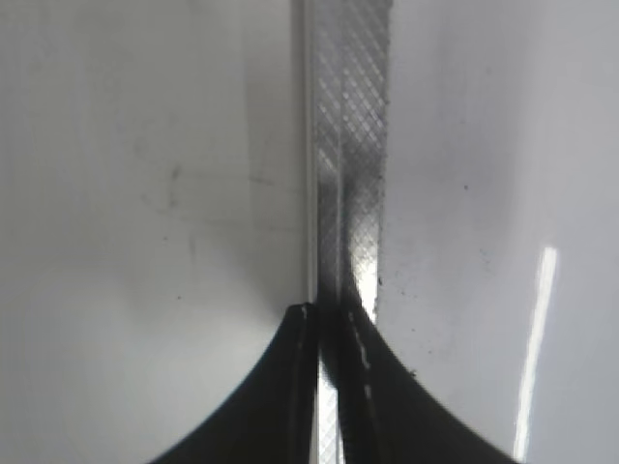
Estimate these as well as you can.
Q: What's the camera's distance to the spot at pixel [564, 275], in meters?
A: Around 0.132 m
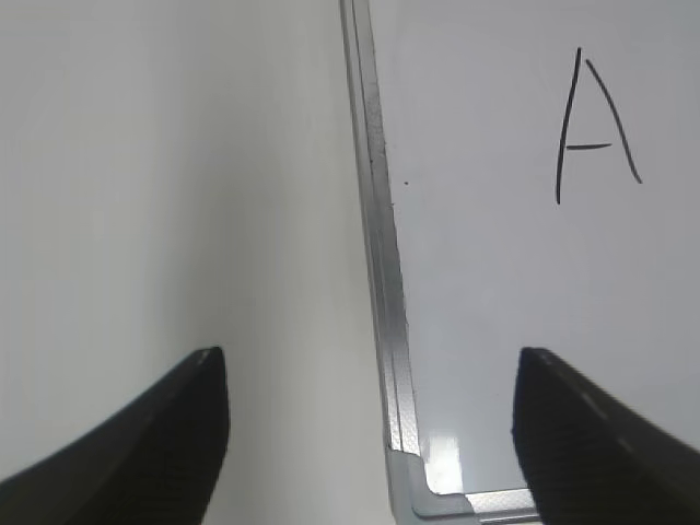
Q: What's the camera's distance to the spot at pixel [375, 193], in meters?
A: Around 0.342 m
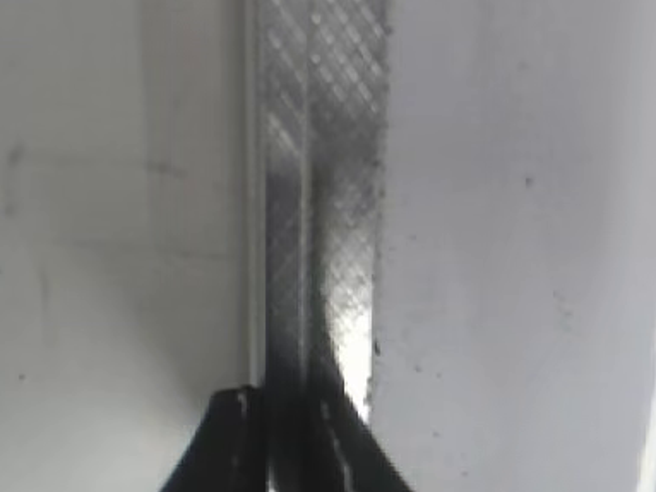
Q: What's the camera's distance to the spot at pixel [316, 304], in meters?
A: Around 0.116 m
